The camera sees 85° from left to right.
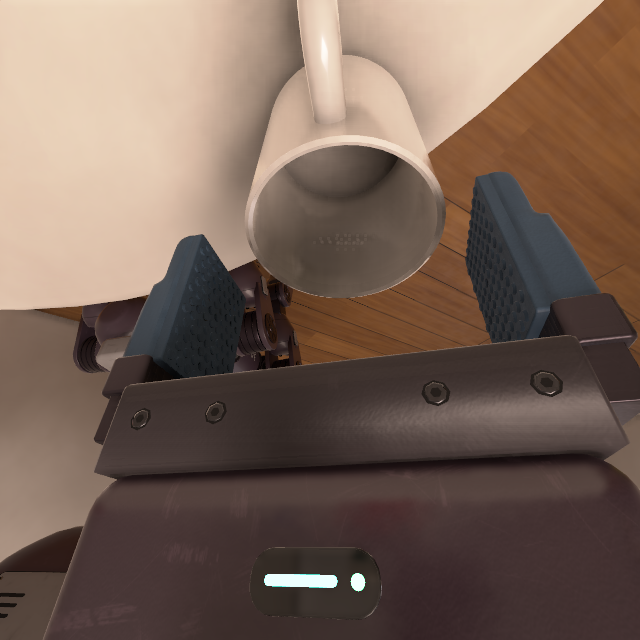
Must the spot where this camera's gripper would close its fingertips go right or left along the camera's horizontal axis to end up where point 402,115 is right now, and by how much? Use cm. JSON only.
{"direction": "right", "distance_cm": 2.4}

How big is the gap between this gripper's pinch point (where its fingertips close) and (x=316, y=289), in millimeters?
40

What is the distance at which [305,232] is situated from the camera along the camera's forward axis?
18.4cm

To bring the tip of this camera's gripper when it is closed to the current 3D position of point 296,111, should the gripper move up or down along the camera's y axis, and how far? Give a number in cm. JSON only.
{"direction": "up", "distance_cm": 5.1}

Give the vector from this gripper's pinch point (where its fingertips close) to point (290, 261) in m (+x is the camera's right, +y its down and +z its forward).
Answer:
(-0.021, -0.002, 0.038)

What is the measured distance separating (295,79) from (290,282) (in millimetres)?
90

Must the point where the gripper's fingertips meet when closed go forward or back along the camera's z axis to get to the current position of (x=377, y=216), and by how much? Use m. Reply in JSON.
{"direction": "forward", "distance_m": 0.060}

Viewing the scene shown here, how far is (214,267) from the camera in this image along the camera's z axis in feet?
0.415

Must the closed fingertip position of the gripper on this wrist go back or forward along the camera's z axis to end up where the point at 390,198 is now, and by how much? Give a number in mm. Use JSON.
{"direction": "forward", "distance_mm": 58}

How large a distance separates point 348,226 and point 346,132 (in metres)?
0.087

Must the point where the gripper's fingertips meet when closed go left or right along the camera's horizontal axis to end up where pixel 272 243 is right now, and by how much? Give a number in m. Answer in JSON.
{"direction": "left", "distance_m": 0.029}

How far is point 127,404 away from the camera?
0.077 metres

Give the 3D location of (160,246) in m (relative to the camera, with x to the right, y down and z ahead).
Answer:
(-0.116, -0.054, 0.251)

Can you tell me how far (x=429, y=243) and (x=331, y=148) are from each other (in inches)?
3.34

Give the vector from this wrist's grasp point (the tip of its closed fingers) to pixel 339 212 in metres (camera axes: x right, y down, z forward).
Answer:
(0.004, -0.036, 0.073)

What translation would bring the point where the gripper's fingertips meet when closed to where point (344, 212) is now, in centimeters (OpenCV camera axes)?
(0.7, -3.6, 7.3)

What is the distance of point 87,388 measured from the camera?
4.946ft

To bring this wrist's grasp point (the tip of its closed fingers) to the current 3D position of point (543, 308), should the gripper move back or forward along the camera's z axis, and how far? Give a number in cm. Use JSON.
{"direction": "back", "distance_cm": 5.5}

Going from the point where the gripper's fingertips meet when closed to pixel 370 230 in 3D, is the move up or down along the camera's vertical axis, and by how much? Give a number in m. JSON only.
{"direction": "up", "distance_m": 0.022}

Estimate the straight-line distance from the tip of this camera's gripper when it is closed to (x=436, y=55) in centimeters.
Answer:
10.8
